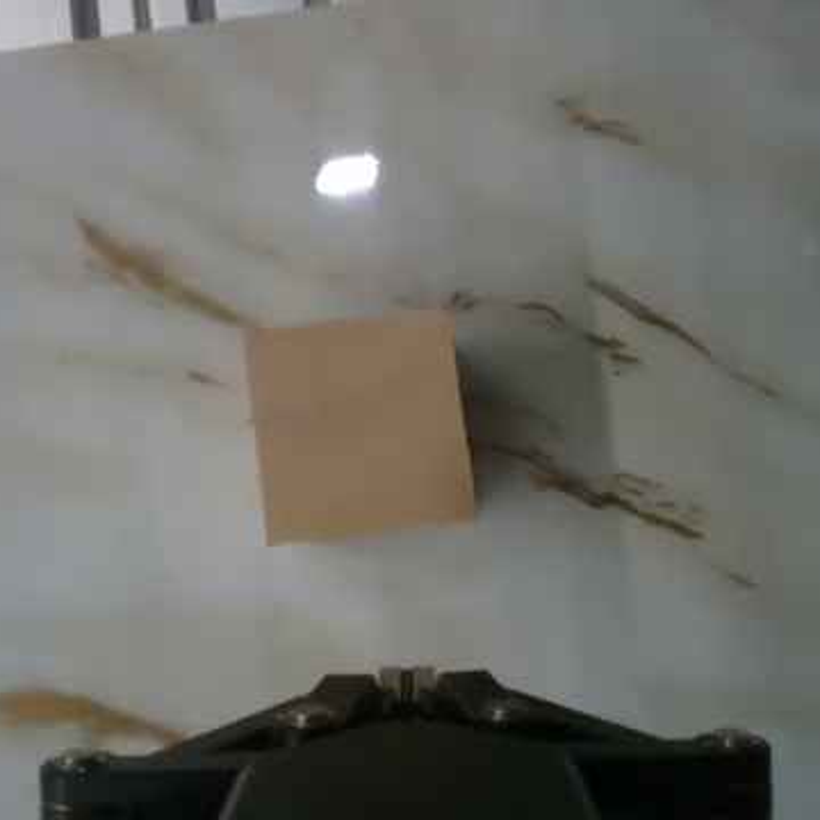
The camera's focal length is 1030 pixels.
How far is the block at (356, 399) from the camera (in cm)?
27.8
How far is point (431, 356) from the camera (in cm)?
27.7
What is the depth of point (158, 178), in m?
0.341
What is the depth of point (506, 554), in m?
0.330
